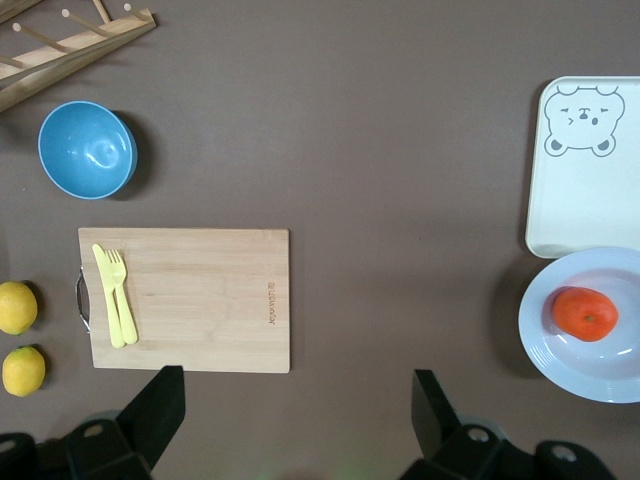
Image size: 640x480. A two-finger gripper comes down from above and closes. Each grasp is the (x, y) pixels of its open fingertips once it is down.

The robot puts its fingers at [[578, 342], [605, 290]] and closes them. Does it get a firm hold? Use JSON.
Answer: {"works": true}

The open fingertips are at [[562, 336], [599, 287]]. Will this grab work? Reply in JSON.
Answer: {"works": true}

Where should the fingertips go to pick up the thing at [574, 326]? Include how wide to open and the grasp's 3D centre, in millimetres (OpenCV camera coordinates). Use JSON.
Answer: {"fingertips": [[563, 336], [600, 287]], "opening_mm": 90, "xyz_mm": [389, 103, 578]}

